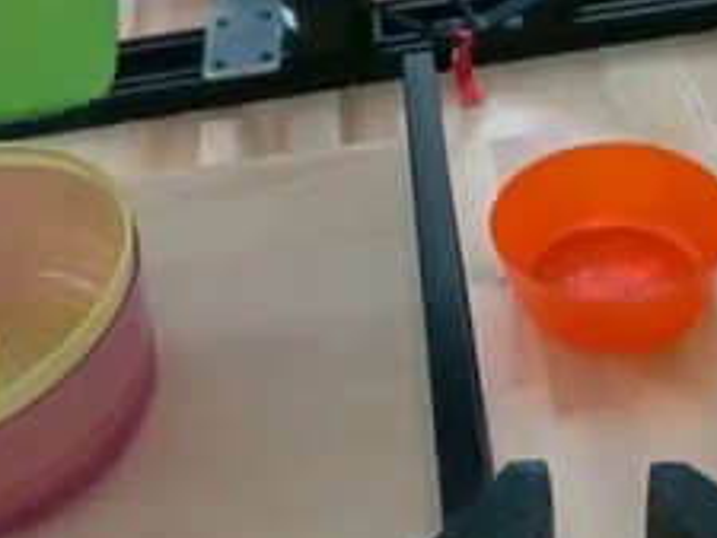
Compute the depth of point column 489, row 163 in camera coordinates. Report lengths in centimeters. Depth: 60.7 cm.
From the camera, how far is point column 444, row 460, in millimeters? Estimated at 234 mm.
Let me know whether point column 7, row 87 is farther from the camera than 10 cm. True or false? True
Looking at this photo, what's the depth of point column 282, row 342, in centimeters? Somewhere near 31.6 cm.
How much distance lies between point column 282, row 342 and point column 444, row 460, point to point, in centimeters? My estimate is 9.5 cm.
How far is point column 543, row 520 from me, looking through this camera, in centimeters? That's 8.8 cm.
